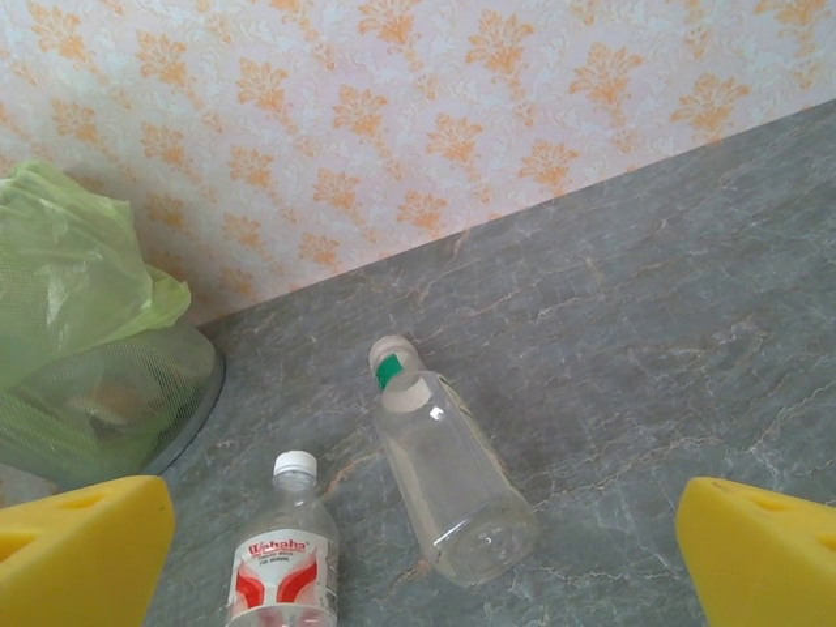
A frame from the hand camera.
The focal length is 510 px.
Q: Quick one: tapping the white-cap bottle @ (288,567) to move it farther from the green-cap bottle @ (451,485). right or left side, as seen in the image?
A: right
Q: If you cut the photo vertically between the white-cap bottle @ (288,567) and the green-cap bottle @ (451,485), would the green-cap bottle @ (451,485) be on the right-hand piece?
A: yes
